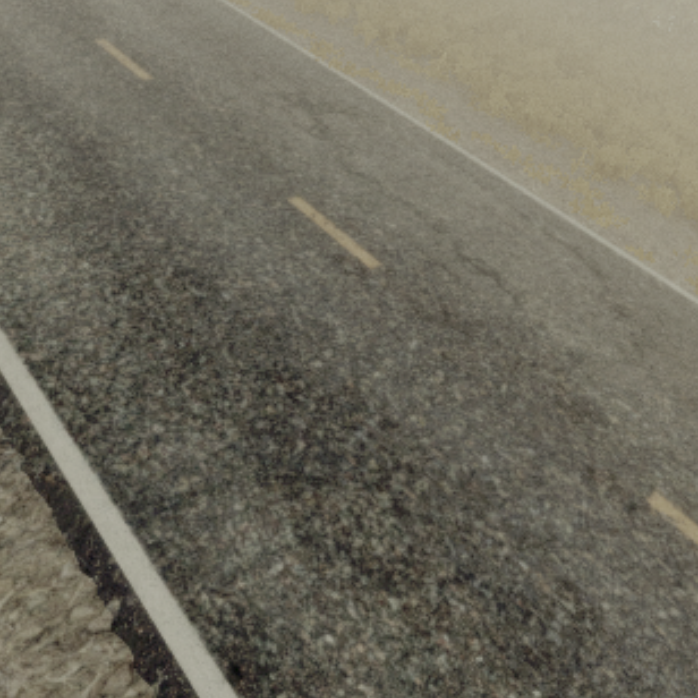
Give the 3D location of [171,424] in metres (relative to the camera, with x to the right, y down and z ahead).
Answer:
(-1.36, 0.54, 5.81)

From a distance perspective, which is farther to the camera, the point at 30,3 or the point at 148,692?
the point at 30,3

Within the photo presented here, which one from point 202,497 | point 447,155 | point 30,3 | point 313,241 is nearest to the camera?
point 202,497

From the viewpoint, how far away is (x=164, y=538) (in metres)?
5.15

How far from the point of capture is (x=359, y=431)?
608cm

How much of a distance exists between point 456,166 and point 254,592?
7.19m

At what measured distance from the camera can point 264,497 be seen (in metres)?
5.49

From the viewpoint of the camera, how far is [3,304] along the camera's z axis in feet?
21.1

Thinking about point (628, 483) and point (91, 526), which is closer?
point (91, 526)

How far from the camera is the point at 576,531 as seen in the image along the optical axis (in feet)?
18.9

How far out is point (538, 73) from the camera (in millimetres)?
14835

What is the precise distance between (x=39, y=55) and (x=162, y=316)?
5837 mm

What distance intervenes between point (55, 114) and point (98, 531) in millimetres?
5947

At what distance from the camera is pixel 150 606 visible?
15.8ft

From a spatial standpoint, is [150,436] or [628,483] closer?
[150,436]

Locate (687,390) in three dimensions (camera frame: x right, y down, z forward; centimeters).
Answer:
(346, 39, 739)

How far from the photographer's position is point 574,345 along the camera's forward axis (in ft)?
24.7

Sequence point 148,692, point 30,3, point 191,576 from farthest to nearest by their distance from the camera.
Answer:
point 30,3
point 191,576
point 148,692

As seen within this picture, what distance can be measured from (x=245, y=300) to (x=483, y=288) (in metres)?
2.67

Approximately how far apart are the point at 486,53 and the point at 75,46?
9132 mm

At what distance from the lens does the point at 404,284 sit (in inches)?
303

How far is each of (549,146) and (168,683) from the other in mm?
10483

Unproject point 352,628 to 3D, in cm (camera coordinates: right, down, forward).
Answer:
(4, 172, 492)
